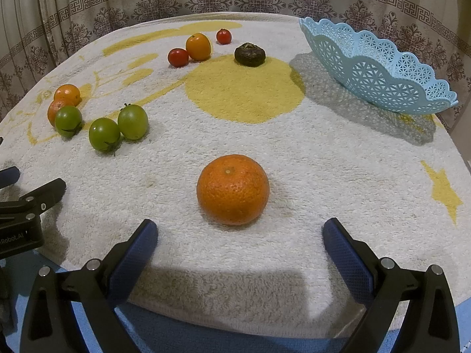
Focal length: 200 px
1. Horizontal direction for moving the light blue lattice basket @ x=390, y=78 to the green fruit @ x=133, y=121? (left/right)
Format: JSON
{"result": "left"}
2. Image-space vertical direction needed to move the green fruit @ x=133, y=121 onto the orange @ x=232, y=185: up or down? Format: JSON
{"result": "down"}
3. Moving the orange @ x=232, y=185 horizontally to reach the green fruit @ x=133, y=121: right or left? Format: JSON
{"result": "left"}
